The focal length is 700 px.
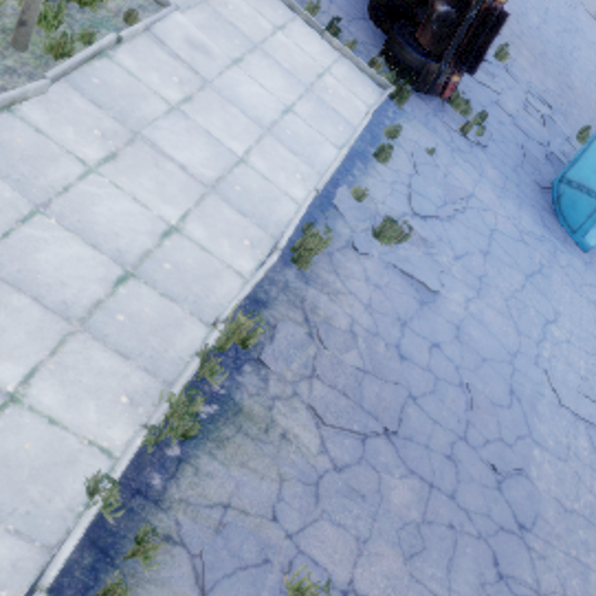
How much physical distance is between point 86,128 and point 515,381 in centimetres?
656

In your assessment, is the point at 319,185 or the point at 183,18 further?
the point at 183,18

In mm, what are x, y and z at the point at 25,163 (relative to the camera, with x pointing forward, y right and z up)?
(8120, -2652, 1272)

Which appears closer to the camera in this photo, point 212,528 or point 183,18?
point 212,528

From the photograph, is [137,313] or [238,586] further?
[137,313]

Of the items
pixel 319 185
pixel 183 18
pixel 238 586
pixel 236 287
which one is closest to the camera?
pixel 238 586

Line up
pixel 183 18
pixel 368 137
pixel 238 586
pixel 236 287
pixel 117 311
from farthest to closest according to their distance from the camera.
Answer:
pixel 368 137
pixel 183 18
pixel 236 287
pixel 117 311
pixel 238 586

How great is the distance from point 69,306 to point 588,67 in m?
23.9

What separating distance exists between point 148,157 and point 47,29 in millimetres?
1918

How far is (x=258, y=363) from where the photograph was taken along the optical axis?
7904 millimetres

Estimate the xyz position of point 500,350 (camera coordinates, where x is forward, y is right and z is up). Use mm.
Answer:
(10648, 3186, -828)

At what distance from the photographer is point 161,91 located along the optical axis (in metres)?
10.2

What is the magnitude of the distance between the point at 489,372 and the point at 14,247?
6.26 m

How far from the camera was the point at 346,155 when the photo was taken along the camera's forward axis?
38.5ft

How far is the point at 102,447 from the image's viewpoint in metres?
6.36

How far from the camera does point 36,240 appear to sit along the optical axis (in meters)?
7.52

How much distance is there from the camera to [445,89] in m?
15.0

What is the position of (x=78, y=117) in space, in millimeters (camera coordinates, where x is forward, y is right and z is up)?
(9013, -2361, 1945)

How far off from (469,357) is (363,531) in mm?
3855

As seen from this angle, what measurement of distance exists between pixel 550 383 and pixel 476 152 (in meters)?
6.00

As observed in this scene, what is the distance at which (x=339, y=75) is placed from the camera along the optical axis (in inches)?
531

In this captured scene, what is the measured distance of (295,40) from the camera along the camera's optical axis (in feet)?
43.9

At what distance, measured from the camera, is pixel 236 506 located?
658cm
